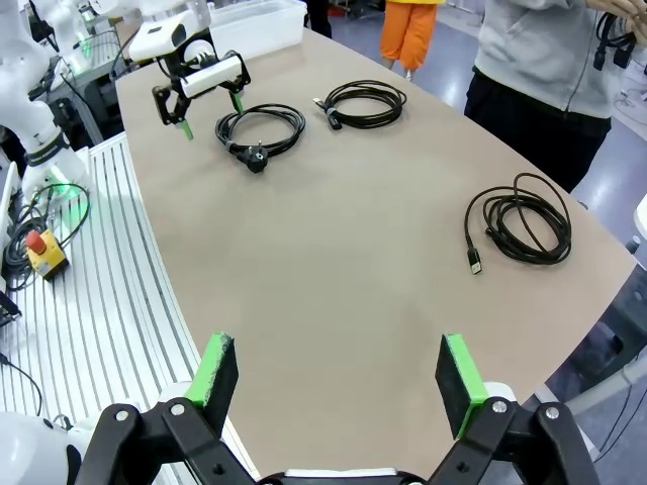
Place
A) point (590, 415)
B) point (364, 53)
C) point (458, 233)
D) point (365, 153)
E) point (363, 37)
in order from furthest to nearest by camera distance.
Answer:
point (363, 37) > point (364, 53) > point (590, 415) > point (365, 153) > point (458, 233)

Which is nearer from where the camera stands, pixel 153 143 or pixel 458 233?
pixel 458 233

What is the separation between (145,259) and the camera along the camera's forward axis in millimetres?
665

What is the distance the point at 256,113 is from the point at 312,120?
121mm

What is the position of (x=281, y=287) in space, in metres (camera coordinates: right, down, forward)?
(-0.053, 0.045, 0.437)

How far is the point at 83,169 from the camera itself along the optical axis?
2.748 feet

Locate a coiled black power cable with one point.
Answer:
(262, 132)

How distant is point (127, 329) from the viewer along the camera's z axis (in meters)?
0.57

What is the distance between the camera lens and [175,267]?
46.3 centimetres

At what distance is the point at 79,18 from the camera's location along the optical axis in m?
1.38

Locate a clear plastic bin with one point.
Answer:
[253,9]

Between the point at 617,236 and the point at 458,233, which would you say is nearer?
the point at 458,233

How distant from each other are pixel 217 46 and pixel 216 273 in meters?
0.62

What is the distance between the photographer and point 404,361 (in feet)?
1.23

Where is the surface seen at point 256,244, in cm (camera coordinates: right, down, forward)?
(-9.2, -0.8, 48.1)

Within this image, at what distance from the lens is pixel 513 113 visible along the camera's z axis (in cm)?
71.5

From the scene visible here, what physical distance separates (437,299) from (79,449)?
0.47 metres

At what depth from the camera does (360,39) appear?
10.209ft

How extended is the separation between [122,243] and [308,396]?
0.56 metres
